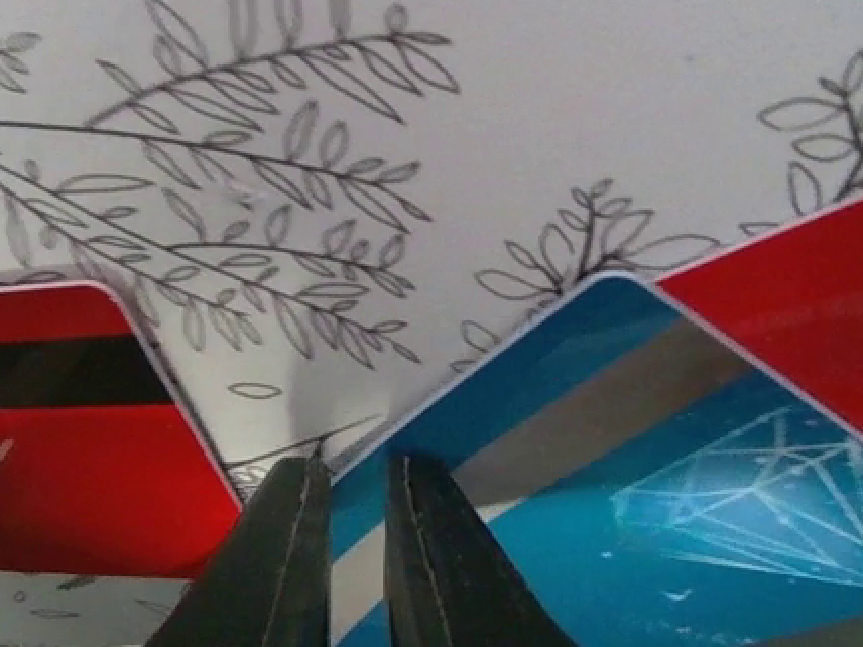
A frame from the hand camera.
Prompt: For the blue card at (708, 525) to have a smaller x coordinate than the red card at (13, 367), which way must the x-axis increase across the image: left or right?
Response: left

Prompt: Rejecting the object shown lower in the frame, which of the blue card at (708, 525) or the red card at (13, 367) would be chosen?
Response: the red card

Prompt: If you had to point to where the red card at (13, 367) isn't, would you point right or left of centre?
Response: right

